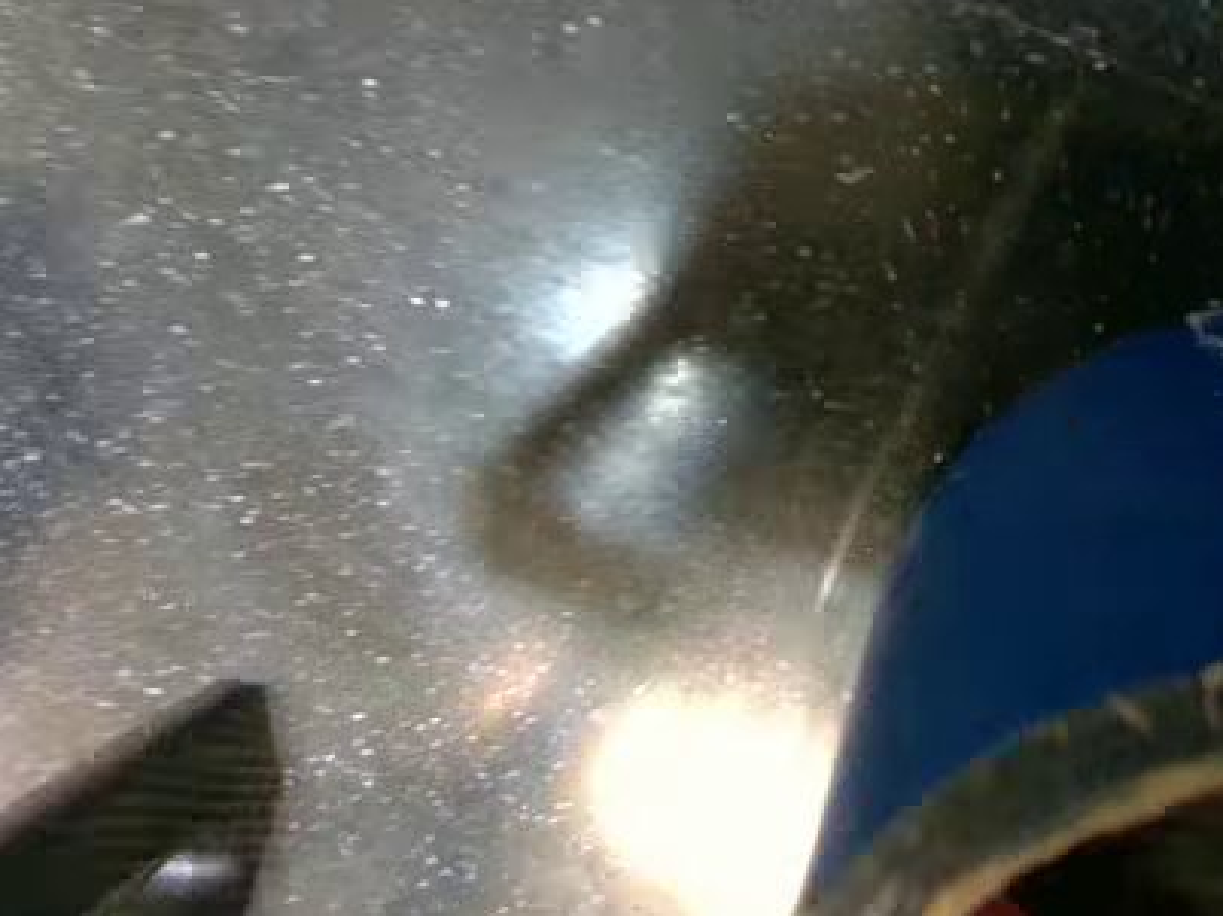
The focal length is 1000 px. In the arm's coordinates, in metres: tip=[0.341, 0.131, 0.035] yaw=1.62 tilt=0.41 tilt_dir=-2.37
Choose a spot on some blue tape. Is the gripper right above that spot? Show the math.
Blue tape: pixel (1166, 564)
Where the gripper would land: (770, 546)
Gap right in the picture ≈ 0.041 m
Gap up in the picture ≈ 0.021 m
Picture right, in the arm's axes = (cos(yaw), sin(yaw)) = (cos(1.62), sin(1.62)) = (-0.049, 0.999)
Picture up, in the arm's axes = (-sin(yaw), cos(yaw)) = (-0.999, -0.049)
Move = gap right × picture right + gap up × picture up = 0.041 × (-0.049, 0.999) + 0.021 × (-0.999, -0.049) = (-0.023, 0.040) m
Target = tip + move = (0.341, 0.131) + (-0.023, 0.040) = (0.318, 0.171) m
Distance to move = √((-0.023)² + 0.040²) = 0.046 m
Lined up (within 0.02 m)? 0.046 ≥ 0.02, so no
